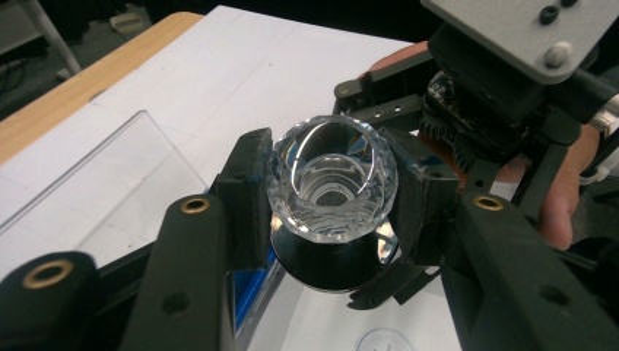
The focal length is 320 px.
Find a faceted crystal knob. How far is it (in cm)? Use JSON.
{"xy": [332, 174], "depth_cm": 9.9}
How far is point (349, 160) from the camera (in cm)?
9.9
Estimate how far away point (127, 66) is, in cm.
45.1
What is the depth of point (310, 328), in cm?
21.7
